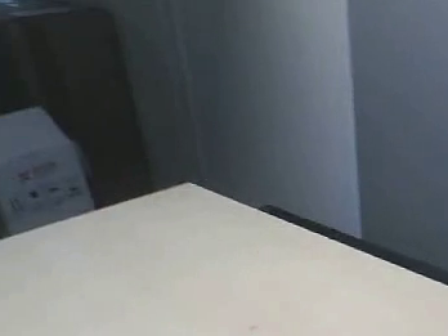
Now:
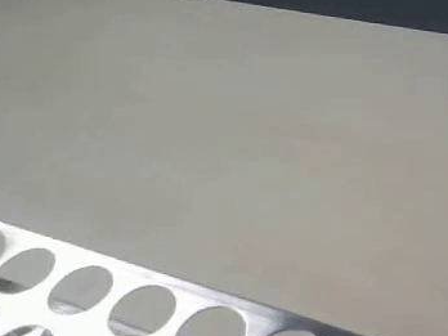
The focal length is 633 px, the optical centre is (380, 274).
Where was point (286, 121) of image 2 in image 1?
out of view
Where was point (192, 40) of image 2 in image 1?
[415, 319]
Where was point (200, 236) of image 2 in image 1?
out of view
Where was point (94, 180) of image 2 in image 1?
out of view
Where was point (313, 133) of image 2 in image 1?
out of view
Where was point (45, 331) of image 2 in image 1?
out of view
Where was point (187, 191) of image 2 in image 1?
out of view
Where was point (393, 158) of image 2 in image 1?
out of view
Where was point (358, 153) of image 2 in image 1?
out of view
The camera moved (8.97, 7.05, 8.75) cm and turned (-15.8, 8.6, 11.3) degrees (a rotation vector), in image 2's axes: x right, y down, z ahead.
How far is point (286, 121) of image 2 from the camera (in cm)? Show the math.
Same point in image 1: out of view, so can't triangulate
Depth ≈ 43.4 cm
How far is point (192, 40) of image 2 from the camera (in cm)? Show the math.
Same point in image 1: (415, 319)
Lens distortion: small
Without the rotation = (415, 319) rotated by (15.8, -8.6, -11.3) degrees = (310, 145)
Shift in x = 310 − 192 = 118 px
Pixels from centre = 310 − 380 = -70 px
Depth = (focal length × move right − pixels from centre × move ahead) / shift = (633 × 8.97 − (-70) × 8.75) / 118 = (5678.01 − (-612.5)) / 118 = 6290.51 / 118 = 53.3 cm
